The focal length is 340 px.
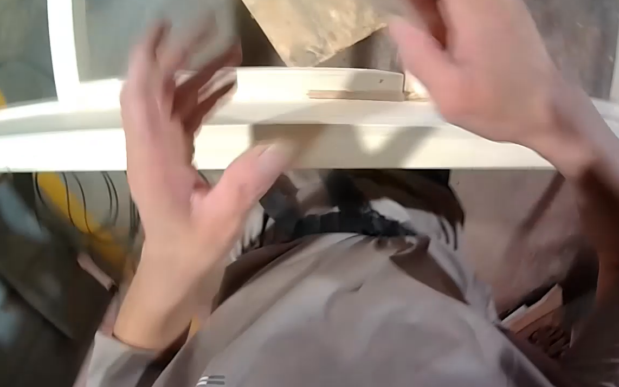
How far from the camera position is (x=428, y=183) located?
0.521m

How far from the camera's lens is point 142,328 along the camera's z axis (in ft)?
0.837

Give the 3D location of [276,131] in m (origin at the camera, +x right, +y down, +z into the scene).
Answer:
(-0.030, -0.055, 0.295)

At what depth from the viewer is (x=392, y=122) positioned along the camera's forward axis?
1.003ft

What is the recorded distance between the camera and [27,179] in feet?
4.112

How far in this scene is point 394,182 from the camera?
1.534ft

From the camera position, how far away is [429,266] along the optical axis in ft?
1.114

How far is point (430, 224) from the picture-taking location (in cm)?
42.2

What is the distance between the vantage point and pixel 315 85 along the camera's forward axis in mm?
375

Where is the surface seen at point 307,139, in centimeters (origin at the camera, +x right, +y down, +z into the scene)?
(-0.1, -4.8, 29.7)

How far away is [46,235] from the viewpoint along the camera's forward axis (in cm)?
136.1

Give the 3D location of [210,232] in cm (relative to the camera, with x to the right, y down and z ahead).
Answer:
(-5.3, 2.1, 17.4)
